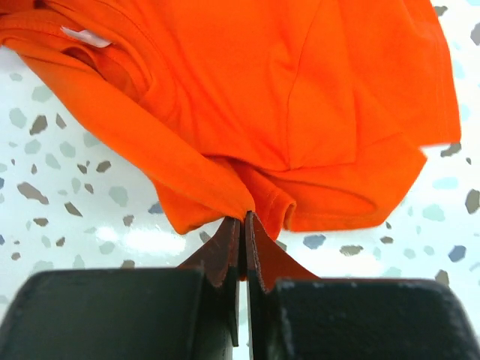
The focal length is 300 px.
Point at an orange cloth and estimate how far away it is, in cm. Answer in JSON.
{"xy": [289, 110], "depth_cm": 22.3}
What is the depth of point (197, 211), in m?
0.199
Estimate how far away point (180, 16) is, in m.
0.226
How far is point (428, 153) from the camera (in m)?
0.243
